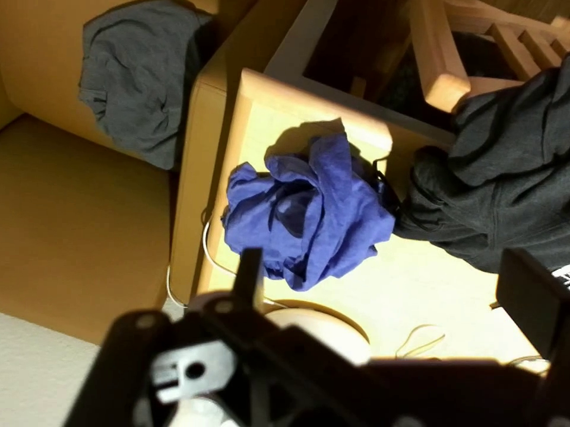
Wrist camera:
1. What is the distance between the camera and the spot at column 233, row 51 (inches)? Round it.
28 inches
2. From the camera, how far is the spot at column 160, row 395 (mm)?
111 millimeters
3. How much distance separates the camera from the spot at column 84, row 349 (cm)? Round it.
112 centimeters
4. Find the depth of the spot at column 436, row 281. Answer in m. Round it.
0.72 meters
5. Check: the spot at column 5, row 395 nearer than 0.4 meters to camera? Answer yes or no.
no
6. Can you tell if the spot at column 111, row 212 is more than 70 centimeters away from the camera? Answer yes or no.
yes
